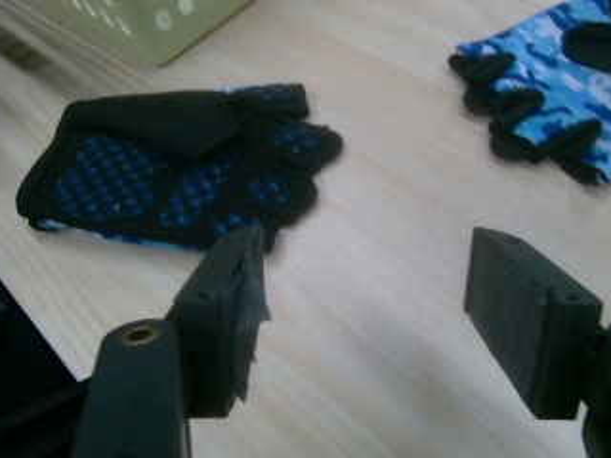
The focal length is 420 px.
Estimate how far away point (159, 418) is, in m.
0.050
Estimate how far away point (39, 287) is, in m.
0.160
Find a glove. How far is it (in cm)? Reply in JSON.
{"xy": [174, 166], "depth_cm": 17.2}
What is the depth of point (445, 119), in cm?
18.5
